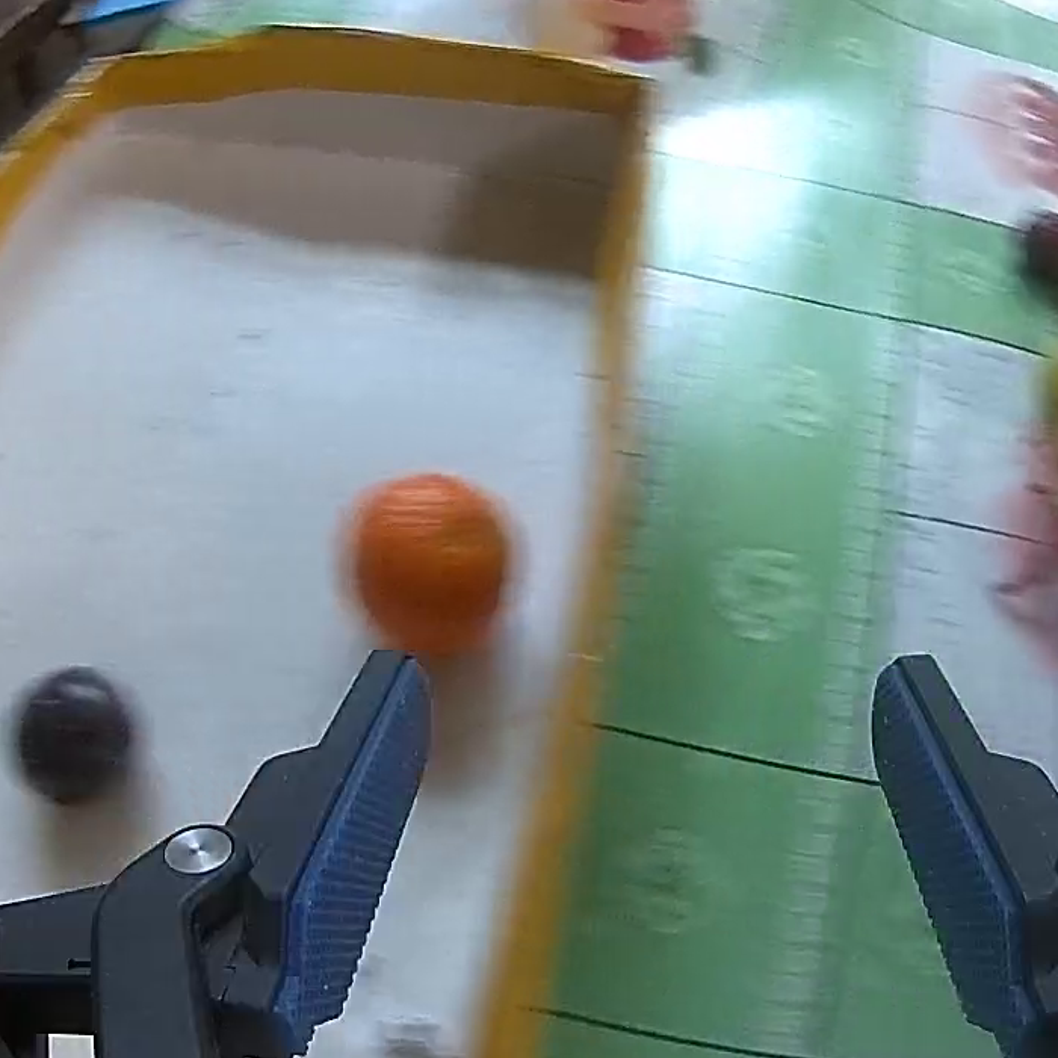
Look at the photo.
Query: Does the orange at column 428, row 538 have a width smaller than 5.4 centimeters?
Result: Yes.
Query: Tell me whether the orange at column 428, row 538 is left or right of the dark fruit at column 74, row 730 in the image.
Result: right
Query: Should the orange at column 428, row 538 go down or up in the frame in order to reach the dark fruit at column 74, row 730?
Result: down
